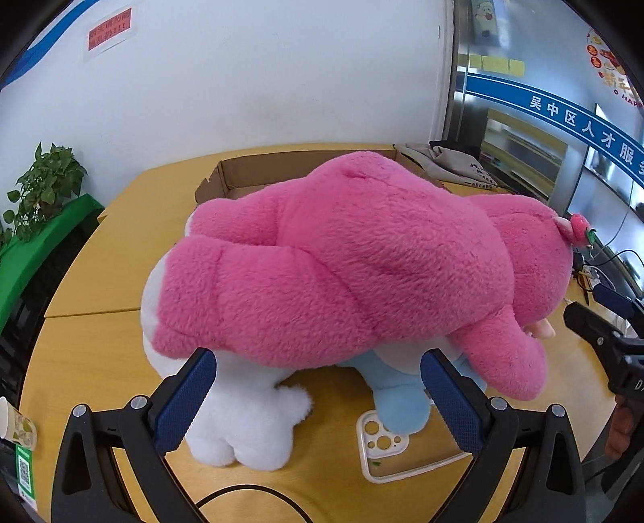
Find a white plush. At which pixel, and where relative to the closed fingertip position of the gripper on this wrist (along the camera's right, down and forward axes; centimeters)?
[250, 427], offset (-5.0, 7.4, 2.1)

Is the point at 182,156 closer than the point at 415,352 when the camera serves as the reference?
No

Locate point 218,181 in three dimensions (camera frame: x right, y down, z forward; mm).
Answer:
(-216, -208, 475)

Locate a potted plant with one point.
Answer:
(44, 185)

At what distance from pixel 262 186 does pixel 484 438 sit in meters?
0.593

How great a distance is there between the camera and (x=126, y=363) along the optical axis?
9.28 inches

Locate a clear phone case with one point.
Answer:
(387, 455)

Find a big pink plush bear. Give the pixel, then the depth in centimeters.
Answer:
(346, 274), 11.8 centimeters

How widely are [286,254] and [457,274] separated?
90 millimetres

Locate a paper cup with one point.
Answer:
(16, 427)

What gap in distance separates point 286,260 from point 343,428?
176mm

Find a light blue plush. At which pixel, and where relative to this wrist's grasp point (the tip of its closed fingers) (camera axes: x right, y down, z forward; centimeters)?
[399,398], offset (7.1, 7.1, 5.9)

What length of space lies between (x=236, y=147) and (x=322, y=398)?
3.123ft

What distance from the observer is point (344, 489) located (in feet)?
0.522

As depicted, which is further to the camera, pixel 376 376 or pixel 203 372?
pixel 376 376

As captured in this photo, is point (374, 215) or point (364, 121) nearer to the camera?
point (374, 215)

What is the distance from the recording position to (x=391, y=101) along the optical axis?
80.8 centimetres

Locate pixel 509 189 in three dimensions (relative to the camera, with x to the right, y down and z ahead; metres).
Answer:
(0.738, -0.340, 0.698)

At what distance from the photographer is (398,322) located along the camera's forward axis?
117mm

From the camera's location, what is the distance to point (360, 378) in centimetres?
24.3

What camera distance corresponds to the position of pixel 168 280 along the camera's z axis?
4.58 inches

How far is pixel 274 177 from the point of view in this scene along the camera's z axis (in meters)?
0.546

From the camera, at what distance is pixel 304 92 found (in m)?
0.742
